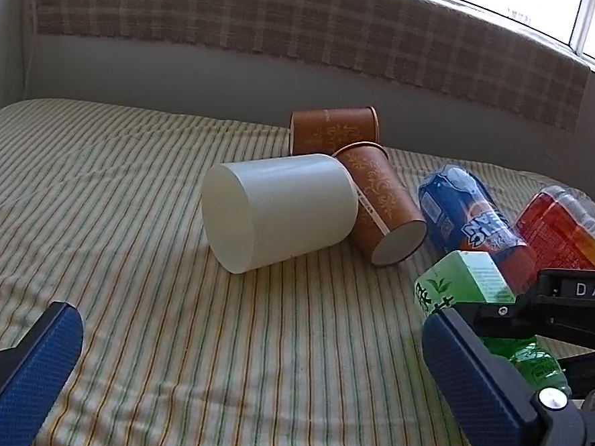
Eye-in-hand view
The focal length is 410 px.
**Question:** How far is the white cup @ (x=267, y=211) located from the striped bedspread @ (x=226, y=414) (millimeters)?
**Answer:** 120 millimeters.

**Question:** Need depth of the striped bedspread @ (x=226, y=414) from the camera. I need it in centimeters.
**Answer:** 19.1 centimeters.

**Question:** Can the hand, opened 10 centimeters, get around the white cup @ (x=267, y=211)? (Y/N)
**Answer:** Y.

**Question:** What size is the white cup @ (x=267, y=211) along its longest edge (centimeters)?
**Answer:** 10.8 centimeters.

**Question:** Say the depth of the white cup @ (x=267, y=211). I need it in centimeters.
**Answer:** 24.8 centimeters.

